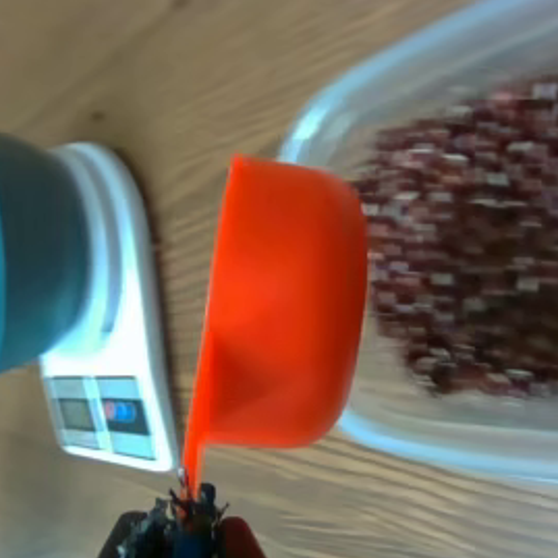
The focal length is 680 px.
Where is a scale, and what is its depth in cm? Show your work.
Location: (106, 370)
Edge pixels: (76, 143), (115, 462)
Span in the image = √((115 − 76)² + (462 − 143)²) = 321 px
Actual span ≈ 21.6 cm
Distance from the camera = focal length × actual span / span in the image = 680 × 21.6 / 321 = 45.8 cm
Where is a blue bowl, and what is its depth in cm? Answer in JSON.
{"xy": [5, 243], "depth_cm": 35.9}
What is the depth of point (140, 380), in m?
0.415
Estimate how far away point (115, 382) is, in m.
0.440
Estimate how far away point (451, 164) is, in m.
0.209
